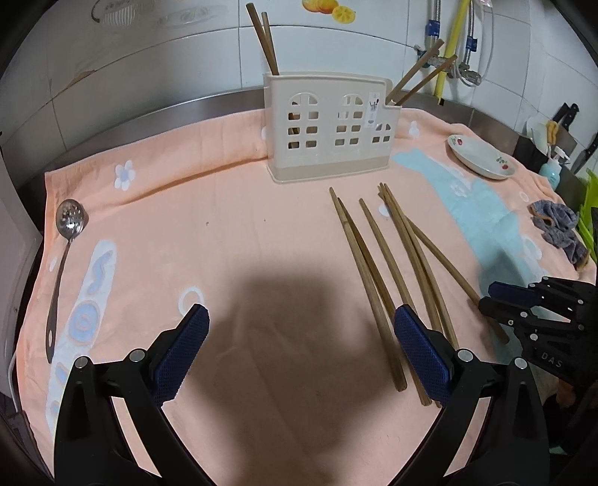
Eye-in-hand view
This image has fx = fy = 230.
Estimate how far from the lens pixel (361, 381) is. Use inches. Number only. 5.4
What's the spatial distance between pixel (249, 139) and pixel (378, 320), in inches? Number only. 11.6
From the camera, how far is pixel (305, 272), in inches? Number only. 8.0
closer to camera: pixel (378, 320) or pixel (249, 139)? pixel (378, 320)
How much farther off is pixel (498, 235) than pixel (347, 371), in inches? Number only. 3.9
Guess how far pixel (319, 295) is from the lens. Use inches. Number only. 7.3
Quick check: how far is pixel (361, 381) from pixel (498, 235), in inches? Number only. 11.2
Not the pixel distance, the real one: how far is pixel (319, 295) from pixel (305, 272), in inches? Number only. 1.0
